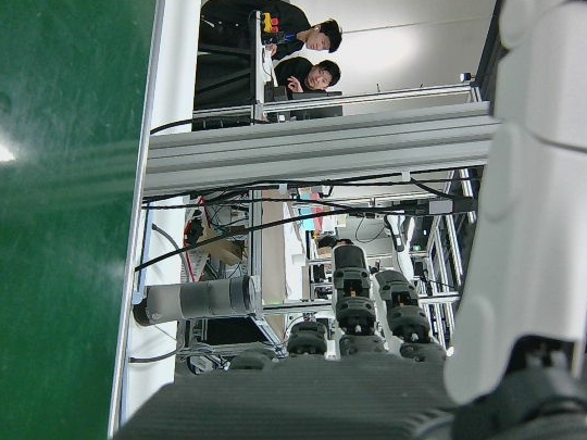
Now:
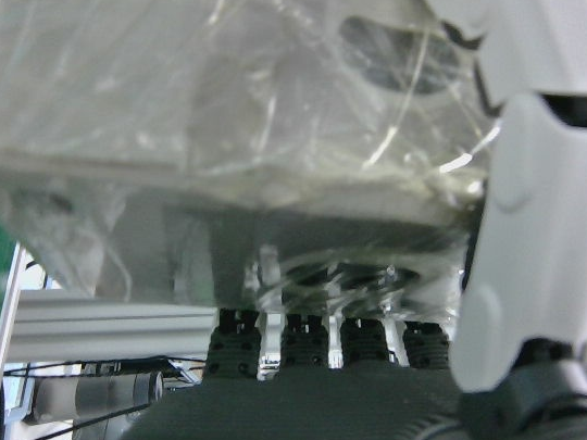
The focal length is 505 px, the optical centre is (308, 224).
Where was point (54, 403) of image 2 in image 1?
[163, 305]
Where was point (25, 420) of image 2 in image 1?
[140, 317]
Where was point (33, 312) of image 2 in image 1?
[163, 150]
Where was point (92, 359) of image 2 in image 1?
[210, 186]
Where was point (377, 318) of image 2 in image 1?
out of view
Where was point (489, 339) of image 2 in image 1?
moved
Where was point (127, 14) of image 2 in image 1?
out of view
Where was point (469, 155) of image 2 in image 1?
out of view
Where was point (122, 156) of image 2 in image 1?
out of view
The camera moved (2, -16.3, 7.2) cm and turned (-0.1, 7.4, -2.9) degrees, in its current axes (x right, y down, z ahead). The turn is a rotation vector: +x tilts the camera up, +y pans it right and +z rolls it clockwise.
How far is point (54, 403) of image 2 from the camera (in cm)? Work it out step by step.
Same point in image 1: (163, 305)
Lens distortion: small
Corrected for the turn = (163, 305) rotated by (0.1, -7.4, 2.9) degrees = (85, 298)
Disparity in y = 298 − 403 = -105 px
Pixels from centre = 298 − 224 = 74 px
Depth = (focal length × move down − pixels from centre × move ahead) ÷ disparity = (505 × (-16.3) − 74 × 7.2) ÷ (-105) = (-8231.5 − 532.8) ÷ (-105) = -8764.3 ÷ (-105) = 83.5 cm
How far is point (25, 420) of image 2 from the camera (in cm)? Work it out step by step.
Same point in image 1: (140, 317)
Lens distortion: small
Corrected for the turn = (140, 317) rotated by (0.1, -7.4, 2.9) degrees = (59, 310)
Disparity in y = 310 − 420 = -110 px
Pixels from centre = 310 − 224 = 86 px
Depth = (focal length × move down − pixels from centre × move ahead) ÷ disparity = (505 × (-16.3) − 86 × 7.2) ÷ (-110) = (-8231.5 − 619.2) ÷ (-110) = -8850.7 ÷ (-110) = 80.5 cm
